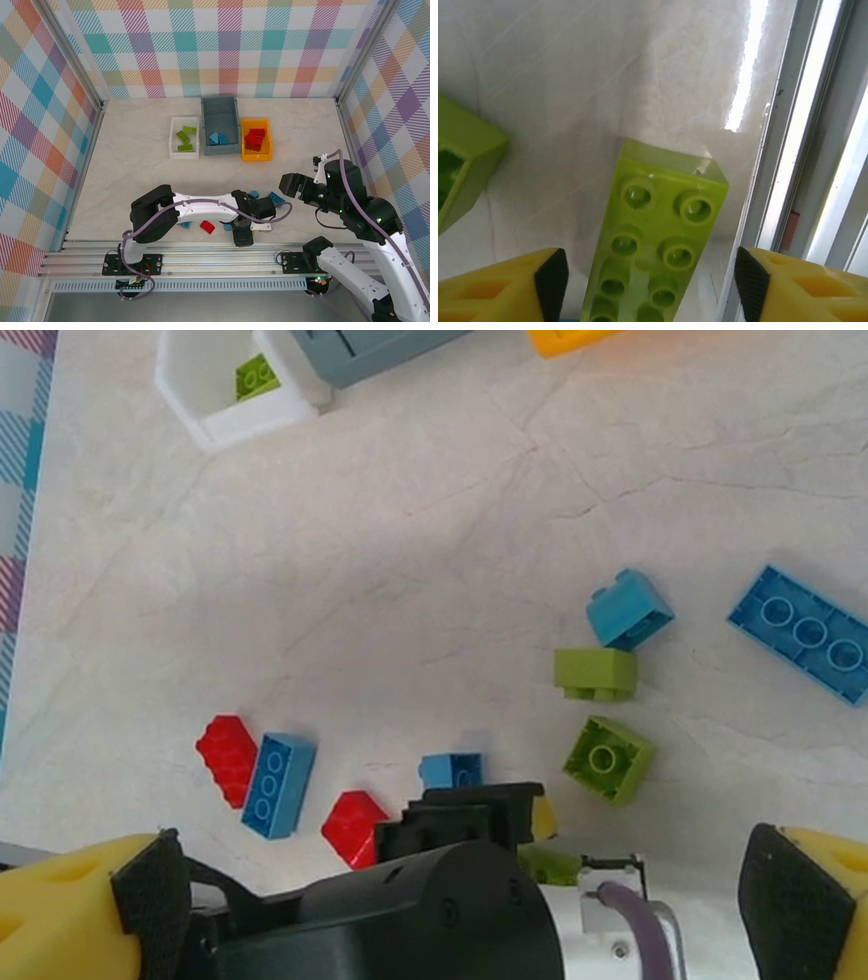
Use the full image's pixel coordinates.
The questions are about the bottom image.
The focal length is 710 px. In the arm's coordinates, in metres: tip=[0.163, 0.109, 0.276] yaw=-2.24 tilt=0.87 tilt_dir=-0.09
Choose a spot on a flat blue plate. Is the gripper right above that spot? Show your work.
Flat blue plate: at (816, 634)
Spot straight below the gripper: (792, 795)
Gap right in the image ≈ 0.021 m
Gap up in the image ≈ 0.067 m
Image right, in the arm's axes = (cos(yaw), sin(yaw)) = (cos(-2.24), sin(-2.24)) = (-0.620, -0.784)
Image up, in the arm's axes = (-sin(yaw), cos(yaw)) = (0.784, -0.620)
Move = gap right × image right + gap up × image up = 0.021 × (-0.620, -0.784) + 0.067 × (0.784, -0.620) = (0.040, -0.058) m
New position = tip + move = (0.163, 0.109) + (0.040, -0.058) = (0.203, 0.051) m
Distance to move = √(0.040² + (-0.058)²) = 0.070 m
Lined up (within 0.02 m)? 0.070 ≥ 0.02, so no
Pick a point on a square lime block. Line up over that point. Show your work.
Square lime block: at (608, 758)
Spot straight below the gripper: (792, 795)
Gap right in the image ≈ -0.080 m
Gap up in the image ≈ 0.018 m
Image right, in the arm's axes = (cos(yaw), sin(yaw)) = (cos(-2.24), sin(-2.24)) = (-0.620, -0.784)
Image up, in the arm's axes = (-sin(yaw), cos(yaw)) = (0.784, -0.620)
Move = gap right × image right + gap up × image up = -0.080 × (-0.620, -0.784) + 0.018 × (0.784, -0.620) = (0.064, 0.052) m
New position = tip + move = (0.163, 0.109) + (0.064, 0.052) = (0.227, 0.161) m
Distance to move = √(0.064² + 0.052²) = 0.082 m
Lined up to begin with (within 0.02 m)? 0.082 ≥ 0.02, so no
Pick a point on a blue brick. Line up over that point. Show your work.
Blue brick: at (630, 606)
Spot straight below the gripper: (792, 795)
Gap right in the image ≈ -0.057 m
Gap up in the image ≈ 0.089 m
Image right, in the arm's axes = (cos(yaw), sin(yaw)) = (cos(-2.24), sin(-2.24)) = (-0.620, -0.784)
Image up, in the arm's axes = (-sin(yaw), cos(yaw)) = (0.784, -0.620)
Move = gap right × image right + gap up × image up = -0.057 × (-0.620, -0.784) + 0.089 × (0.784, -0.620) = (0.105, -0.010) m
New position = tip + move = (0.163, 0.109) + (0.105, -0.010) = (0.268, 0.099) m
Distance to move = √(0.105² + (-0.010)²) = 0.105 m
Lined up to begin with (within 0.02 m)? 0.105 ≥ 0.02, so no
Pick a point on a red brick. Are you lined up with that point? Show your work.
Red brick: at (225, 757)
Spot straight below the gripper: (792, 795)
Gap right in the image ≈ -0.365 m
Gap up in the image ≈ 0.024 m
Image right, in the arm's axes = (cos(yaw), sin(yaw)) = (cos(-2.24), sin(-2.24)) = (-0.620, -0.784)
Image up, in the arm's axes = (-sin(yaw), cos(yaw)) = (0.784, -0.620)
Move = gap right × image right + gap up × image up = -0.365 × (-0.620, -0.784) + 0.024 × (0.784, -0.620) = (0.245, 0.271) m
New position = tip + move = (0.163, 0.109) + (0.245, 0.271) = (0.408, 0.380) m
Distance to move = √(0.245² + 0.271²) = 0.365 m
Lined up (within 0.02 m)? 0.365 ≥ 0.02, so no
